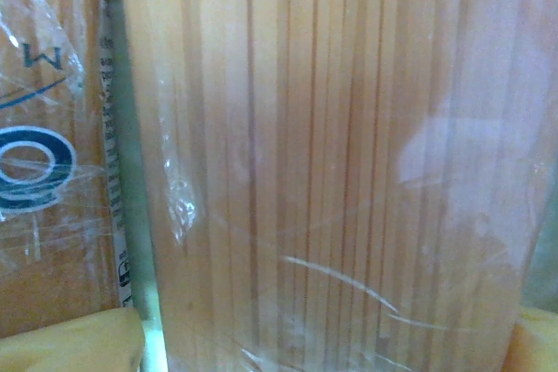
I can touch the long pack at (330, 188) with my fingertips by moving 0.5 cm right, 4.2 cm up and 0.9 cm back.
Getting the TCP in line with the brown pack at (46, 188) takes 5.3 cm left and 4.0 cm up.
